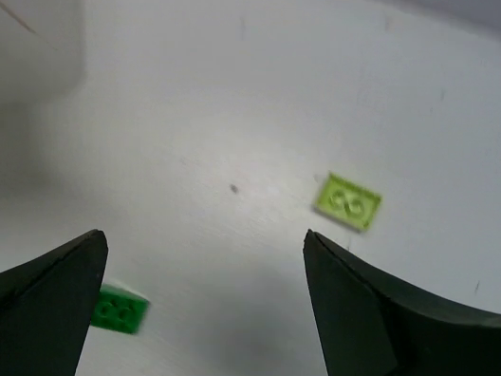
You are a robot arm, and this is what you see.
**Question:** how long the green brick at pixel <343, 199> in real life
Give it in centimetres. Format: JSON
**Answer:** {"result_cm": 4.8}

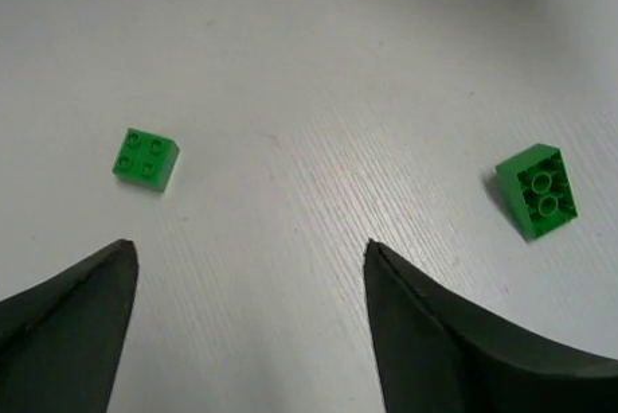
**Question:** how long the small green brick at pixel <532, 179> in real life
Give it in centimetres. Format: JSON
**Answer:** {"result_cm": 5.1}

